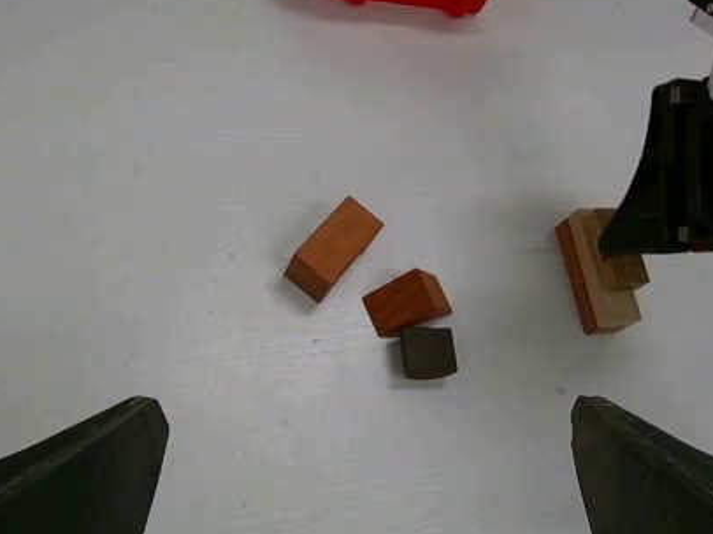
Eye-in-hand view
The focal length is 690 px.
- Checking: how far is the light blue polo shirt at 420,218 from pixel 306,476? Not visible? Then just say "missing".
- missing
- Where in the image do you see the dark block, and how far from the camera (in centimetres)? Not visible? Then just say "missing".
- 427,352, 42.5cm
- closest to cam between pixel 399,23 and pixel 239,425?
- Pixel 239,425.
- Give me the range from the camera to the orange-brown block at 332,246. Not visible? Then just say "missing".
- 42.1cm.
